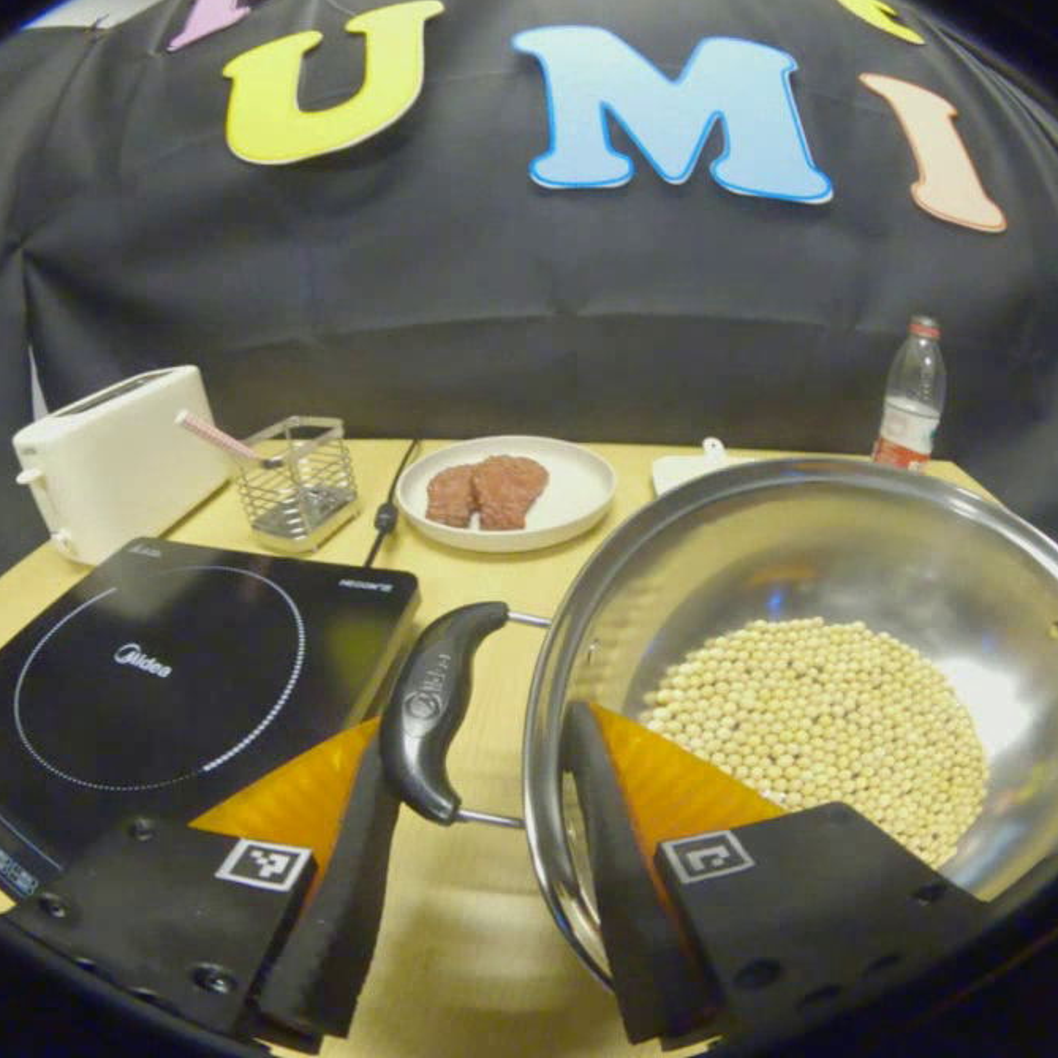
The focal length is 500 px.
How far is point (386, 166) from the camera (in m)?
0.486
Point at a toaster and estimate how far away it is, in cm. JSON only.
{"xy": [120, 470], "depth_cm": 42.7}
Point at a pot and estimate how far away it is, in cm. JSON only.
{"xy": [851, 541], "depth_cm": 21.0}
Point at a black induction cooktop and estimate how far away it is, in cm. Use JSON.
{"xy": [212, 652], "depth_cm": 25.0}
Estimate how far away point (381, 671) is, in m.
0.251
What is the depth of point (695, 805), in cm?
7.6
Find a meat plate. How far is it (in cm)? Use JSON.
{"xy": [571, 478], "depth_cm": 52.2}
